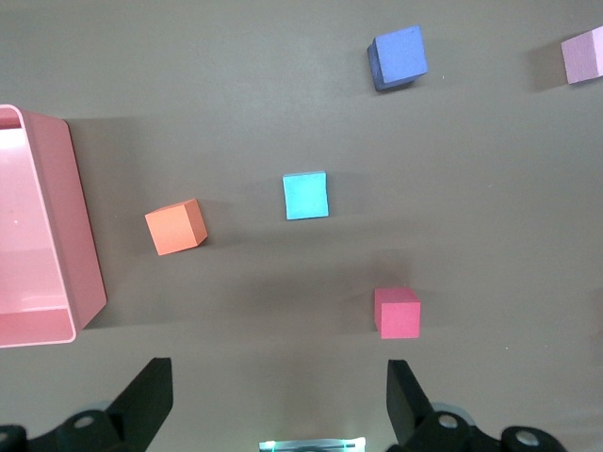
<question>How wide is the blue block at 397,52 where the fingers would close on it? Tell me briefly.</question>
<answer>7.1 cm wide.</answer>
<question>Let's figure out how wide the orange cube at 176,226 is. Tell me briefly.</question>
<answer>The orange cube at 176,226: about 7.8 cm.</answer>
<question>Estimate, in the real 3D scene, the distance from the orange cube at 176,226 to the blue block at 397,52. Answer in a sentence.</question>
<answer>The distance is about 37.6 cm.</answer>
